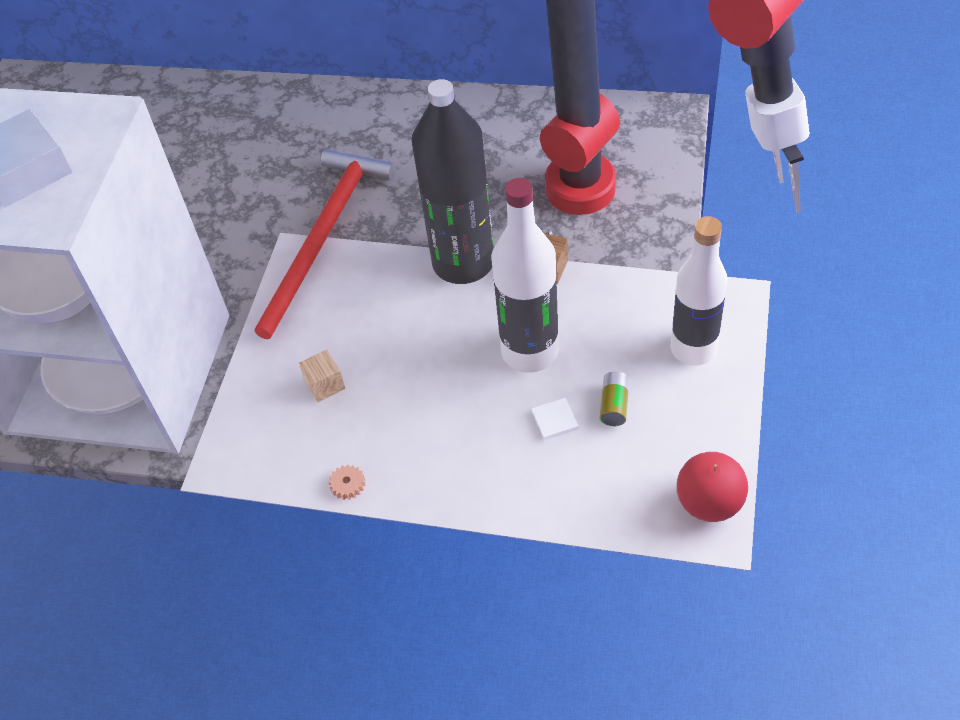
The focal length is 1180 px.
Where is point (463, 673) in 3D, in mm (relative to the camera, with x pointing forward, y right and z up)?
(2204, -31, -585)

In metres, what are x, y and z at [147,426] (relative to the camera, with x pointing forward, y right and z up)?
(1.515, -0.426, -0.085)

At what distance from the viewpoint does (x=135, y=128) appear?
1.30 metres

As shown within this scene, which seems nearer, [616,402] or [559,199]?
[616,402]

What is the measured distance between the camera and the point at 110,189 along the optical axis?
1255mm

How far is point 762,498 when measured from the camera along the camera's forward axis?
2.37 metres

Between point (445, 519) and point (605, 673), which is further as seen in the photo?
point (605, 673)

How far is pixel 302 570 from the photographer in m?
2.35

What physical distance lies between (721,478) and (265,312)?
25.50 inches

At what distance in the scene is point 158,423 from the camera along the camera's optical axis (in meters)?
1.44

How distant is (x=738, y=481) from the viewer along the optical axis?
133.6 cm

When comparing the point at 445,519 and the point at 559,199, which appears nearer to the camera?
the point at 445,519

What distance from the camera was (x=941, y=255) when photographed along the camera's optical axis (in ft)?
8.86

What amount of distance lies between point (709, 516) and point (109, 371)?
2.630 feet

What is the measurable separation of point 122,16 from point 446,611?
1.22 meters

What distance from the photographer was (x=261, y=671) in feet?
7.34

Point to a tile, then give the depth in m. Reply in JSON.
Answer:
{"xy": [555, 419], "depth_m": 1.473}

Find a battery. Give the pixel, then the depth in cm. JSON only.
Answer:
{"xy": [614, 399], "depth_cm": 145.4}

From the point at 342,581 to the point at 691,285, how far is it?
1192 mm
